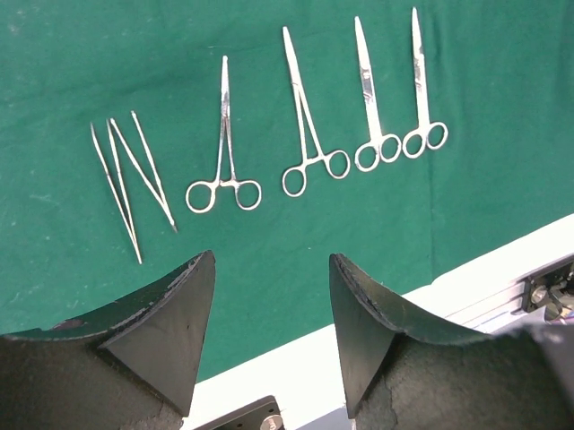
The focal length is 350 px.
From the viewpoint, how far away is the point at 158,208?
29.0 centimetres

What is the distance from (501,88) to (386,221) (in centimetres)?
18.8

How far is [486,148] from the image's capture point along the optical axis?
39.5cm

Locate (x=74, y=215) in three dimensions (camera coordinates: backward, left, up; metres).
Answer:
(-0.269, 0.162, 0.003)

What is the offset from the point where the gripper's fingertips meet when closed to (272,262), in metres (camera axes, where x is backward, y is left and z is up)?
(-0.200, 0.008, -0.025)

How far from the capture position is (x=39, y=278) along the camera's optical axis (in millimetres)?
277

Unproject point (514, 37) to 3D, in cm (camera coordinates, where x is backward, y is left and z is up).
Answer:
(-35.3, -23.2, 18.5)

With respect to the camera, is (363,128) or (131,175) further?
(363,128)

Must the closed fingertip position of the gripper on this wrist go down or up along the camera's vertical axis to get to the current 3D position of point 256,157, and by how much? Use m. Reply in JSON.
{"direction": "up", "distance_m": 0.070}

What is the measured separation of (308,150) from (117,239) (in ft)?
0.59

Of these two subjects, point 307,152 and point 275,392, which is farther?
point 275,392

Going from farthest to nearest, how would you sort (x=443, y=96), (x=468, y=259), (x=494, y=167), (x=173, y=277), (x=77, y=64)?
(x=468, y=259) > (x=494, y=167) > (x=443, y=96) > (x=77, y=64) > (x=173, y=277)

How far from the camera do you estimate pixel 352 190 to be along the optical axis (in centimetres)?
35.2

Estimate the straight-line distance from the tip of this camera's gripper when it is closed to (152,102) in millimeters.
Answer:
178

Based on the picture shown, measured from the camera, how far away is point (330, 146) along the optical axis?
32.6 cm

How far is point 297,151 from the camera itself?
316mm

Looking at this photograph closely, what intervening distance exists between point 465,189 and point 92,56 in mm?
387

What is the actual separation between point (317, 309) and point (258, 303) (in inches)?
2.87

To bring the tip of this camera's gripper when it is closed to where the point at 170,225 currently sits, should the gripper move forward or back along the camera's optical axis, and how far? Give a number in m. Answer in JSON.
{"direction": "forward", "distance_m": 0.150}

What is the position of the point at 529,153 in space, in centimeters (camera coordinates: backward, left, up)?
(-42.4, -29.7, 8.0)

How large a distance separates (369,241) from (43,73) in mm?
319

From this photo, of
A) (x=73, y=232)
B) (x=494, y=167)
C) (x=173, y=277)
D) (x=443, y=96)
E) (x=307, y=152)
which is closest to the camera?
(x=173, y=277)

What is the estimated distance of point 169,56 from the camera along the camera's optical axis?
254mm

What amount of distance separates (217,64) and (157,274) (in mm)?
184

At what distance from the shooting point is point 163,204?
291 mm

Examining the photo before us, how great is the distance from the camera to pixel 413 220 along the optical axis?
1.296ft

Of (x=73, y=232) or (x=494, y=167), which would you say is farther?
(x=494, y=167)
